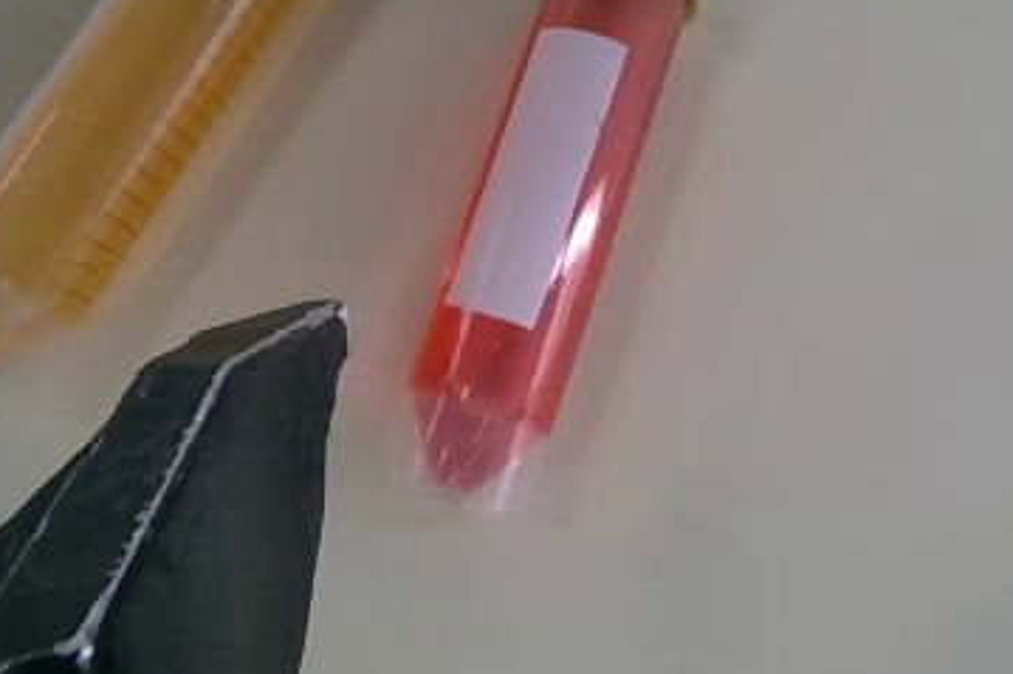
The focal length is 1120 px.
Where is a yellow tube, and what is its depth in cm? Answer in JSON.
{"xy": [134, 159], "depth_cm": 19.8}
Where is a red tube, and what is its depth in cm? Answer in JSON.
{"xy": [543, 207], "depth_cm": 20.7}
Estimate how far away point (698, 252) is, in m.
0.237
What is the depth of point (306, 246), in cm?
22.0
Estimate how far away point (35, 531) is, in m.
0.063
